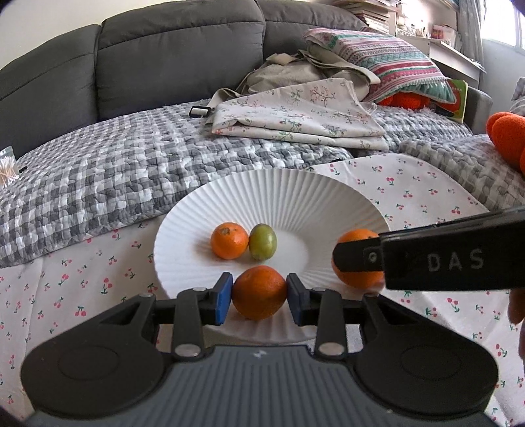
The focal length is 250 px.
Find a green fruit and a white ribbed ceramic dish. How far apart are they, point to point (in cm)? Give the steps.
Green fruit: pixel (263, 239), depth ≈ 22.4 cm
White ribbed ceramic dish: pixel (308, 209), depth ≈ 26.6 cm
Gap across the image ≈ 5.9 cm
Depth gap = 26.6 - 22.4 = 4.2 cm
Distance = √(gap across the image² + depth gap²) = √(5.9² + 4.2²) = 7.2 cm
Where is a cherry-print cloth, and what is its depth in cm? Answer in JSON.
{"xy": [61, 295], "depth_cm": 19.9}
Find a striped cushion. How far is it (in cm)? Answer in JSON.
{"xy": [402, 67], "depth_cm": 44.8}
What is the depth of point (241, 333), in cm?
13.8
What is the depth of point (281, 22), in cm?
68.8
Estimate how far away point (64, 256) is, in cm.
24.2
